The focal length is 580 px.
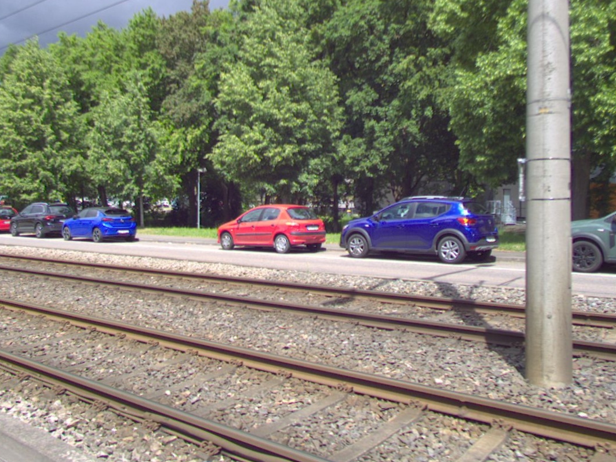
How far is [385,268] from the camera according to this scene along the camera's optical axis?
13277mm

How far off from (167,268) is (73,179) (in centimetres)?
2630

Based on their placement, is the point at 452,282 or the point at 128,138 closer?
the point at 452,282

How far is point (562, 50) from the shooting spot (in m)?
4.73

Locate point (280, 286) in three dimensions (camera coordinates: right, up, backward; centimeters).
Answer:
(-49, -93, -1010)

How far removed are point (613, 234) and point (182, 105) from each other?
25.8 meters

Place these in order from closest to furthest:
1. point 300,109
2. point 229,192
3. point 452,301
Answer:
1. point 452,301
2. point 300,109
3. point 229,192

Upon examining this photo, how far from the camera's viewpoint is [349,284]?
10104mm

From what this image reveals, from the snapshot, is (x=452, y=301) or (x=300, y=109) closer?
(x=452, y=301)

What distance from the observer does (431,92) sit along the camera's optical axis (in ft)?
81.8

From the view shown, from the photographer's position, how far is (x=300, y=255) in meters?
17.1

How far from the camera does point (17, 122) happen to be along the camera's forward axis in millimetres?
32180

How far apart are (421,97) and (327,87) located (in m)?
4.64

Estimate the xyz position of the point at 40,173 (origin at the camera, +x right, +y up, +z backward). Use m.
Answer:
(-15.37, 3.19, -32.14)

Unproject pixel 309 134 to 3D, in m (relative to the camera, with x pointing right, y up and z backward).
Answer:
(0.02, 3.51, -21.44)

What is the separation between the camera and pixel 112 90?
33.7 m

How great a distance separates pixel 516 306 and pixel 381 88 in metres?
20.6

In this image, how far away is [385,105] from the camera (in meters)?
32.2

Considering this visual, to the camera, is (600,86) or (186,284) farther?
(600,86)

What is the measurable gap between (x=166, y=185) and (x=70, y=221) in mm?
8899

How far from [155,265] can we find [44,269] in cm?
313

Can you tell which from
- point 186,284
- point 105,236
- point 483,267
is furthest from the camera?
point 105,236

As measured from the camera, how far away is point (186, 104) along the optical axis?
111ft
